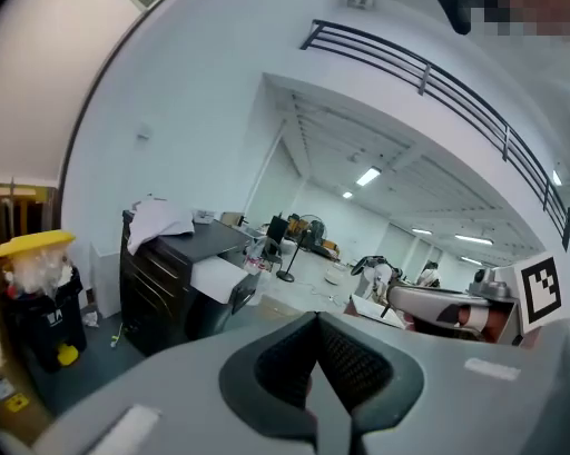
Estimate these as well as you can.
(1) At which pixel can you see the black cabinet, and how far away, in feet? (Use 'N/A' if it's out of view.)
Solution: 168,275, 2.0 ft
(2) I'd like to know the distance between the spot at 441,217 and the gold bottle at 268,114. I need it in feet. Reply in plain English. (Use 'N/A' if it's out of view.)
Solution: N/A
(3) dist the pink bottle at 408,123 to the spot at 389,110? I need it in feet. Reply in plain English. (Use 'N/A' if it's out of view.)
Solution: N/A
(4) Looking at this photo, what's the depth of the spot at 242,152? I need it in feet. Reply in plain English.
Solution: The depth is 6.7 ft.
